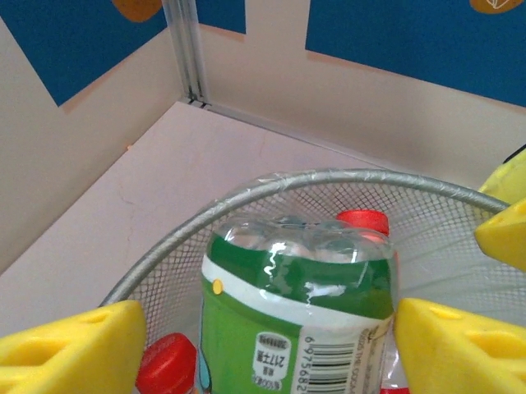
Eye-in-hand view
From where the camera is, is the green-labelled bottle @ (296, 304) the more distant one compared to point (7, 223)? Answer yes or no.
No
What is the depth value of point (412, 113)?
532 mm
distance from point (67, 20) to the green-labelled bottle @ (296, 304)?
492 mm
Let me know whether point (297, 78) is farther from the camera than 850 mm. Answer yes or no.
No
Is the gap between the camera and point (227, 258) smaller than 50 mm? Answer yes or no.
No
